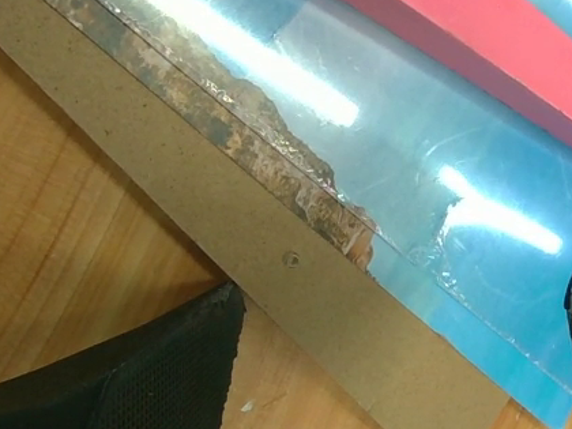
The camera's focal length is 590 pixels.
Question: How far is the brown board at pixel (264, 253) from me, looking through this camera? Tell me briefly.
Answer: Approximately 15.4 cm.

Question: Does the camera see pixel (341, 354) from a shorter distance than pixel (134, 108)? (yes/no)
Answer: no

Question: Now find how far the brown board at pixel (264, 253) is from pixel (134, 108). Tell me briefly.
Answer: 4.7 cm

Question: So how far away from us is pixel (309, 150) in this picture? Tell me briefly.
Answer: Looks like 15.3 cm.

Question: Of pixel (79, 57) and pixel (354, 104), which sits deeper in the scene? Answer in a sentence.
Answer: Pixel (354, 104) is the more distant one.

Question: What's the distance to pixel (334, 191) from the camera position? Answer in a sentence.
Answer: I'd estimate 15.8 cm.

